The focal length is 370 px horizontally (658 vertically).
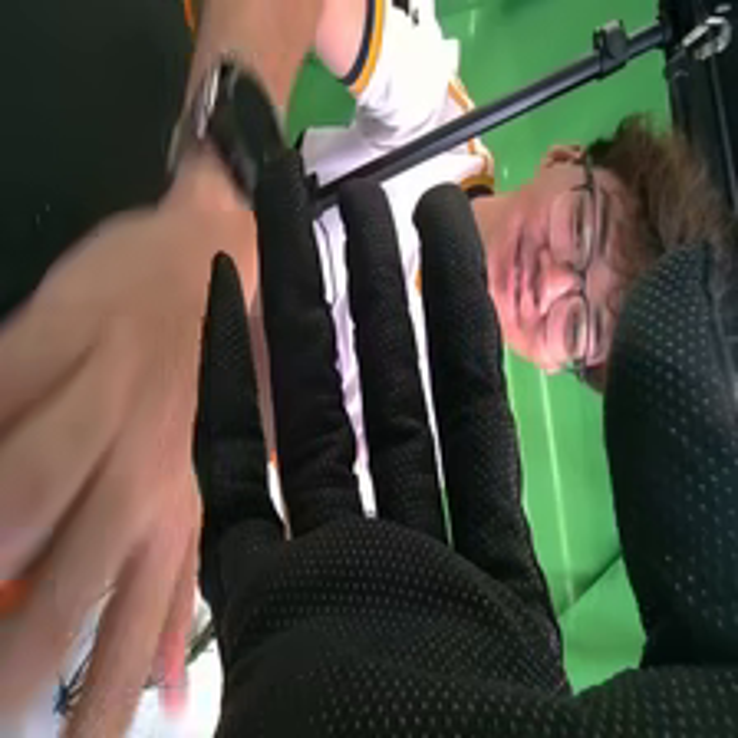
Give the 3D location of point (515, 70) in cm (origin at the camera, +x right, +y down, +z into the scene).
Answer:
(41.6, -48.4, 107.6)

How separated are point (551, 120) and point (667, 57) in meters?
0.721

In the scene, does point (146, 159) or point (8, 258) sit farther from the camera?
point (146, 159)

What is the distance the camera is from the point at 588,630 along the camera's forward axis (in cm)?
132.0

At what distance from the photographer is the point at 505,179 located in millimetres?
1103

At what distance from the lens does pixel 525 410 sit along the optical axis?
1.161m

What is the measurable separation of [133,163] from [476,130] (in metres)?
0.369

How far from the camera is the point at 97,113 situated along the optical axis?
0.804 feet

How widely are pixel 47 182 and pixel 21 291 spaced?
4.2 cm

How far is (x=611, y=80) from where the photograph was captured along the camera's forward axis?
1.058 metres

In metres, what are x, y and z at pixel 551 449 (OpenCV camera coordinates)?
(0.553, 0.144, 1.145)

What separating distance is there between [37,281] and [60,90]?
0.075m

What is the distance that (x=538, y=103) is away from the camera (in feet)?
1.511

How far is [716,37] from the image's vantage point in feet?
1.276

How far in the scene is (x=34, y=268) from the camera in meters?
0.194

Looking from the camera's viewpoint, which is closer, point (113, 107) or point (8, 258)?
point (8, 258)

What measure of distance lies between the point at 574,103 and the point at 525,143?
0.490 feet

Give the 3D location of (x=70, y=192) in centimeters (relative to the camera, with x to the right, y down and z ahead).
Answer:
(-18.0, -5.8, 22.0)

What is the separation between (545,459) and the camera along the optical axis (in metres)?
1.152

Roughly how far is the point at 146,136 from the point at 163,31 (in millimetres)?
76
